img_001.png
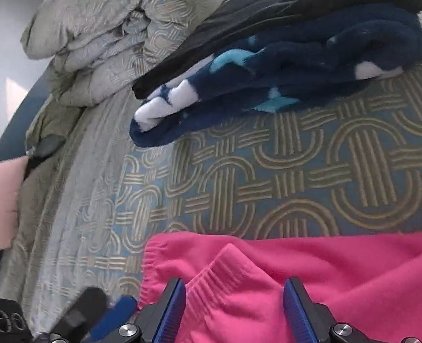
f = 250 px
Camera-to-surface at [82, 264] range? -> 34.1 cm
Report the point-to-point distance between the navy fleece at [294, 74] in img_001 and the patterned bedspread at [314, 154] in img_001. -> 6.6 cm
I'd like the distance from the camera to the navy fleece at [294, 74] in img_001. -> 17.8 cm
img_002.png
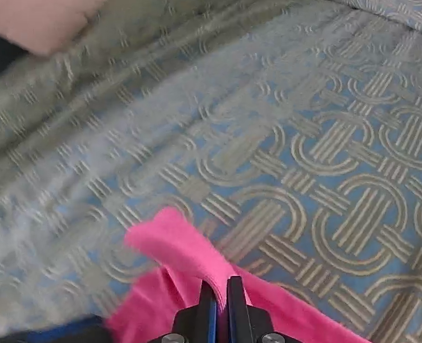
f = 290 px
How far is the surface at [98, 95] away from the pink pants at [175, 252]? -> 31.9 cm
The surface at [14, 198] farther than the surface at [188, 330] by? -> 22.5 cm
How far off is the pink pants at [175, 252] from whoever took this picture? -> 13.6 cm
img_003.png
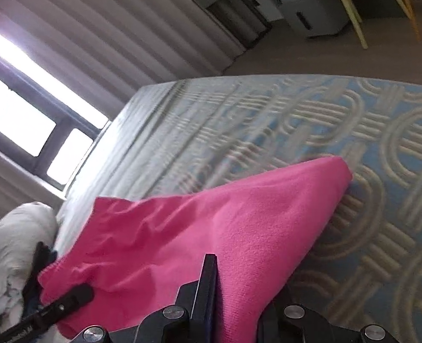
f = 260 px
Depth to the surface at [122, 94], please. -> 221.8 cm
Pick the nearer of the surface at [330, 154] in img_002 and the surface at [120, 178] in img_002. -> the surface at [330, 154] in img_002
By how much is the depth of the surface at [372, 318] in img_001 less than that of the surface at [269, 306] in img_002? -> 7.4 cm
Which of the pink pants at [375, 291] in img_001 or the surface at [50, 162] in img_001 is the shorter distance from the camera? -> the pink pants at [375, 291] in img_001
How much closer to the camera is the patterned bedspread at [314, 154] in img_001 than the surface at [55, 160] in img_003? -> 215.0 cm
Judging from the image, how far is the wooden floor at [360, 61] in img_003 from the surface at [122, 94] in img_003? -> 190.3 cm
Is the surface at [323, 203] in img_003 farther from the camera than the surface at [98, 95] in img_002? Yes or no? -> no
